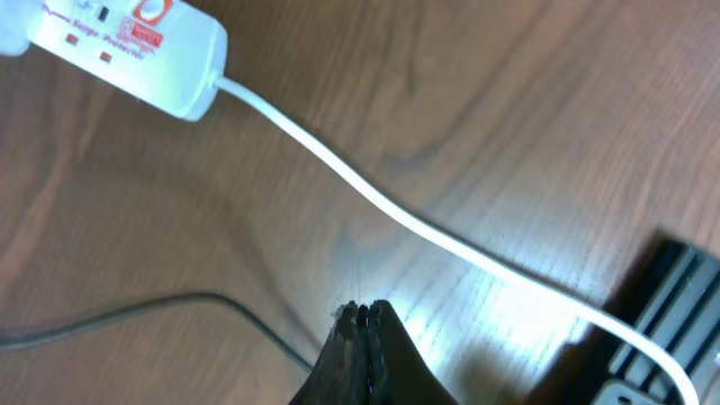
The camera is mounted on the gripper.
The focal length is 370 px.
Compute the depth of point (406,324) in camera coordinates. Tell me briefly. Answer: The depth of point (406,324) is 25.9 cm.
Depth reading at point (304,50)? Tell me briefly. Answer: From the lens, point (304,50) is about 24.0 cm away.
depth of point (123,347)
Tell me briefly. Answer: Point (123,347) appears at a camera distance of 26.1 cm.
